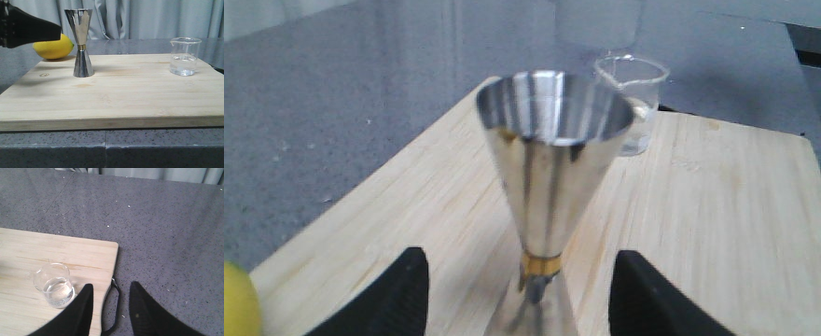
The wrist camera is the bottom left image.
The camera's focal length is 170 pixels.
fingertip plane to the black loop handle @ [113, 308] (mm) ... 136
in-hand camera vertical offset from the tool axis to the black loop handle @ [113, 308] (mm; positive means up) ... -124
